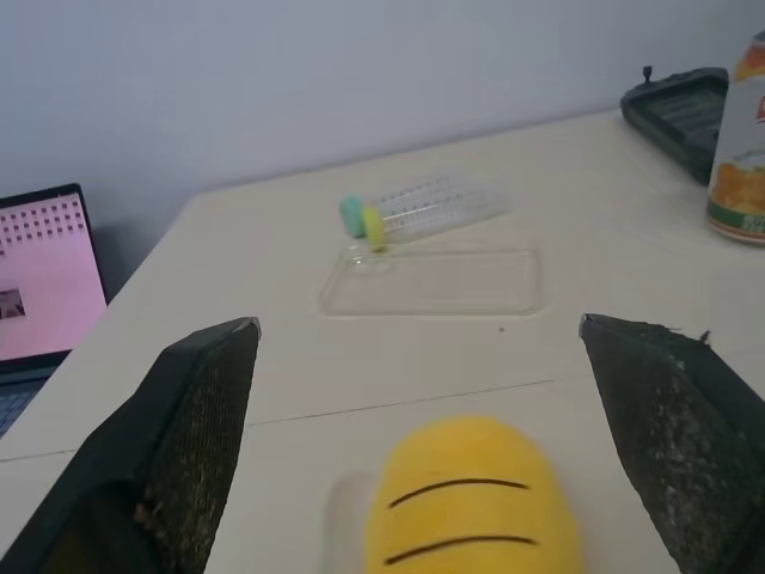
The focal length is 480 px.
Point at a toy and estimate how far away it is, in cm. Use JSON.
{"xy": [472, 495], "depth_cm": 15.6}
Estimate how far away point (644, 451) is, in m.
0.078
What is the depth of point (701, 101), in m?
0.452
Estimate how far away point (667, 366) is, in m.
0.072
